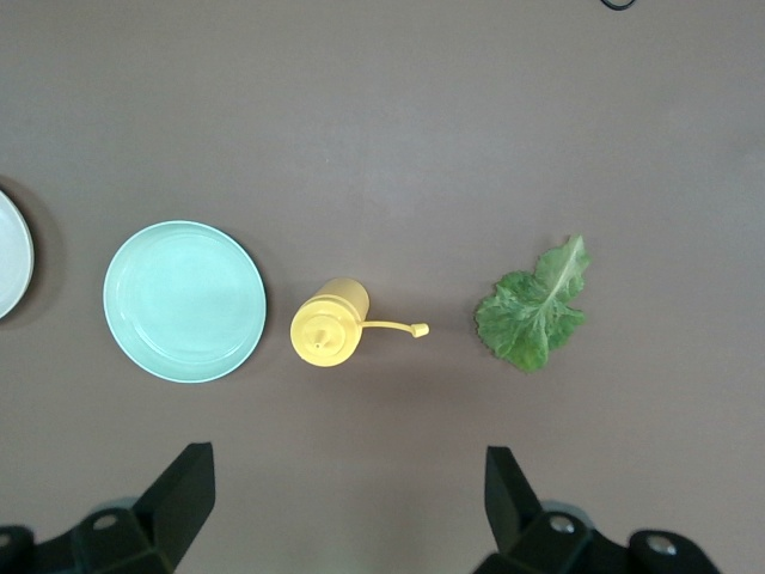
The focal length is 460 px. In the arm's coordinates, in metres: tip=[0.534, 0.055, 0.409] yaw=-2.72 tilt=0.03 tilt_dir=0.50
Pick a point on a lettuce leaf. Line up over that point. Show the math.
Lettuce leaf: pixel (527, 319)
Going straight down, the gripper lands at: (383, 298)
Gap right in the image ≈ 0.174 m
Gap up in the image ≈ -0.025 m
Image right, in the arm's axes = (cos(yaw), sin(yaw)) = (cos(-2.72), sin(-2.72)) = (-0.912, -0.409)
Image up, in the arm's axes = (-sin(yaw), cos(yaw)) = (0.409, -0.912)
Move = gap right * image right + gap up * image up = 0.174 * (-0.912, -0.409) + (-0.025) * (0.409, -0.912) = (-0.169, -0.048) m
Target = tip + move = (0.534, 0.055) + (-0.169, -0.048) = (0.365, 0.007) m
Length of the move = sqrt((-0.169)^2 + (-0.048)^2) = 0.176 m
Already lined up (within 0.02 m)? 0.176 >= 0.02, so no
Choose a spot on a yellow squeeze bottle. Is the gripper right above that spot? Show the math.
Yellow squeeze bottle: pixel (325, 331)
Going straight down, the gripper lands at: (383, 298)
Gap right in the image ≈ -0.046 m
Gap up in the image ≈ -0.005 m
Image right, in the arm's axes = (cos(yaw), sin(yaw)) = (cos(-2.72), sin(-2.72)) = (-0.912, -0.409)
Image up, in the arm's axes = (-sin(yaw), cos(yaw)) = (0.409, -0.912)
Move = gap right * image right + gap up * image up = -0.046 * (-0.912, -0.409) + (-0.005) * (0.409, -0.912) = (0.040, 0.023) m
Target = tip + move = (0.534, 0.055) + (0.040, 0.023) = (0.574, 0.078) m
Length of the move = sqrt(0.040^2 + 0.023^2) = 0.046 m
Lined up (within 0.02 m)? 0.046 >= 0.02, so no
